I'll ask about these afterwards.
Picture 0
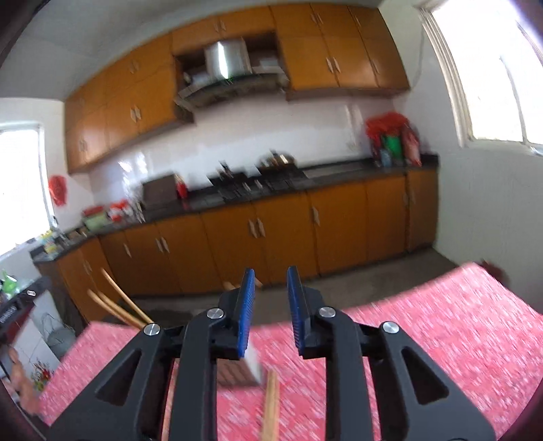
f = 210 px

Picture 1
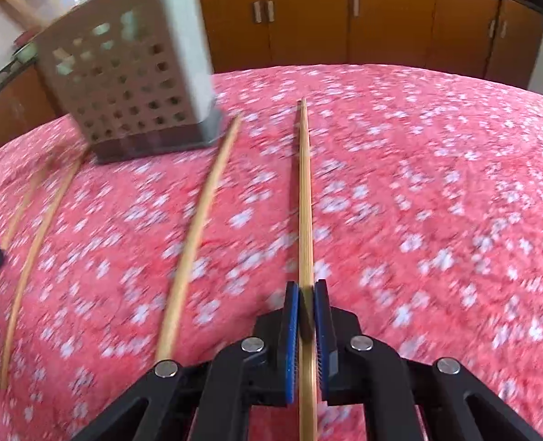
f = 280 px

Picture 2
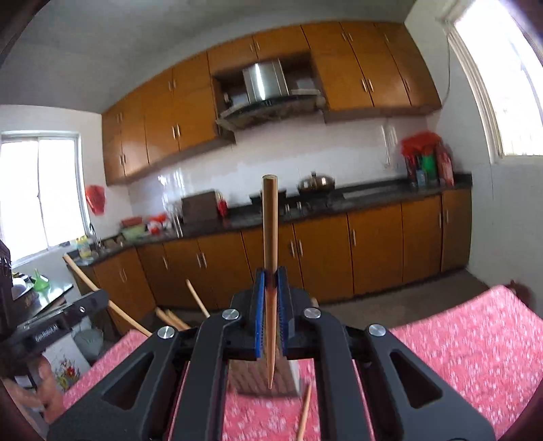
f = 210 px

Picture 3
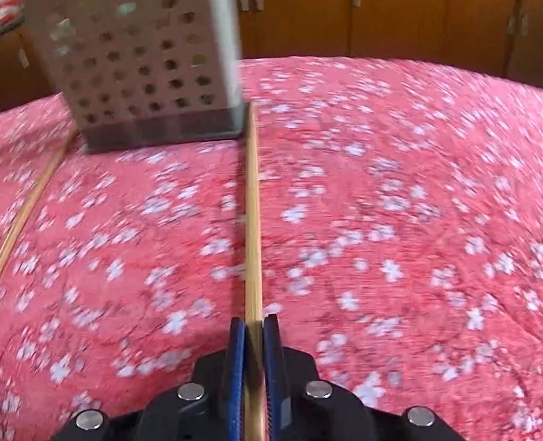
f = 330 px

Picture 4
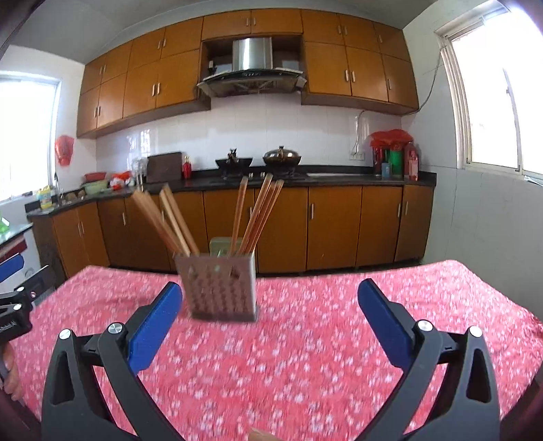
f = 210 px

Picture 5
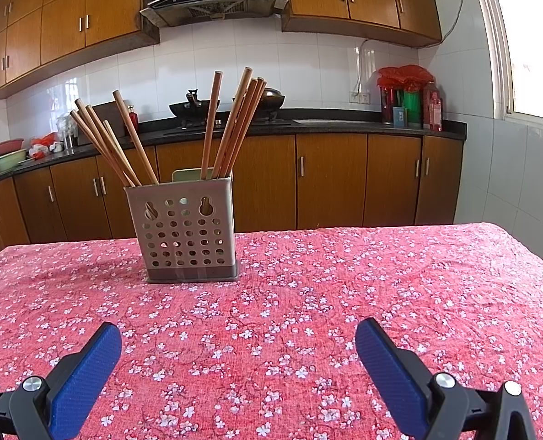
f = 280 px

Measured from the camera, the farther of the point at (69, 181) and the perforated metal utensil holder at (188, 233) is the point at (69, 181).
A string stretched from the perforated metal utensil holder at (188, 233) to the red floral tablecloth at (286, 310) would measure 0.5ft.
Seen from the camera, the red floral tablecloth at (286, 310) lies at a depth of 1.0ft.
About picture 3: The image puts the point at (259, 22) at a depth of 3.8ft.
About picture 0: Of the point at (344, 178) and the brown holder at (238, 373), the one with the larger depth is the point at (344, 178).
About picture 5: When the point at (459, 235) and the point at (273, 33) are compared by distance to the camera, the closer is the point at (459, 235).
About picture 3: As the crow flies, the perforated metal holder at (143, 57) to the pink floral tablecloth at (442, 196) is 0.6ft.
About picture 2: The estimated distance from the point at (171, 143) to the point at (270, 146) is 3.0ft.
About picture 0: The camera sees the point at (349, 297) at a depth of 4.2ft.
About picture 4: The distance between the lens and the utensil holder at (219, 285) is 1.1ft.
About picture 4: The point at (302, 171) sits 6.5ft from the camera.
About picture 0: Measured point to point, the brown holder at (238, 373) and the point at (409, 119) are 7.2ft apart.
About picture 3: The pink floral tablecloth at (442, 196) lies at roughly 0.6ft from the camera.
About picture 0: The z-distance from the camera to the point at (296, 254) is 4.9ft.
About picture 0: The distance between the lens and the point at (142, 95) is 4.3ft.
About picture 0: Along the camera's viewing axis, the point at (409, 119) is 4.9ft out.
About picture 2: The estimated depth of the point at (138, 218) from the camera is 6.8ft.
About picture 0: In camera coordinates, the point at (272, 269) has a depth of 5.0ft.
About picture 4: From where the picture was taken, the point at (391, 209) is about 4.9ft away.
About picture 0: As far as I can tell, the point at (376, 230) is 4.7ft from the camera.
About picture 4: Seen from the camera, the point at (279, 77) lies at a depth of 4.5ft.
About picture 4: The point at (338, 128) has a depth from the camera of 6.1ft.
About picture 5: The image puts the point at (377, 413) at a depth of 0.6ft.
